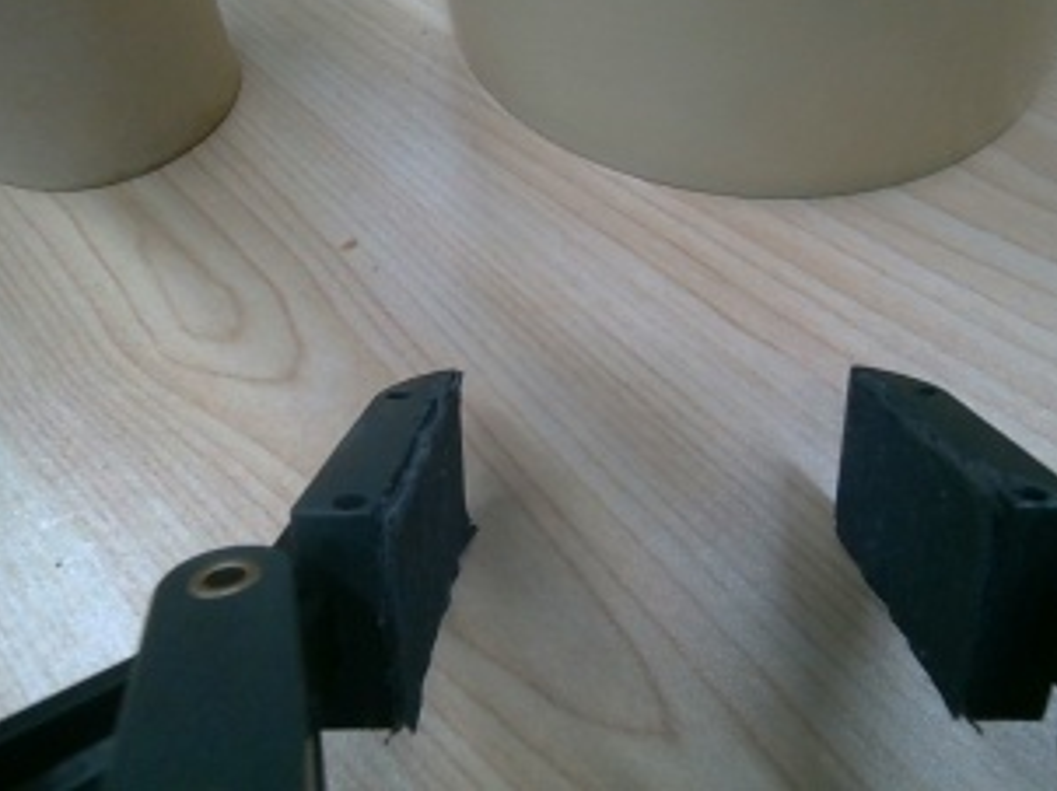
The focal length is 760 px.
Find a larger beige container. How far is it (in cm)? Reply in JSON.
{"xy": [736, 71], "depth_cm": 11.9}
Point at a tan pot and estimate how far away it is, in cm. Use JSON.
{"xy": [54, 50], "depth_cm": 11.9}
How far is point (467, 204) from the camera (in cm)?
13.9
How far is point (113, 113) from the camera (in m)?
0.131
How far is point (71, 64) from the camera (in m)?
0.122
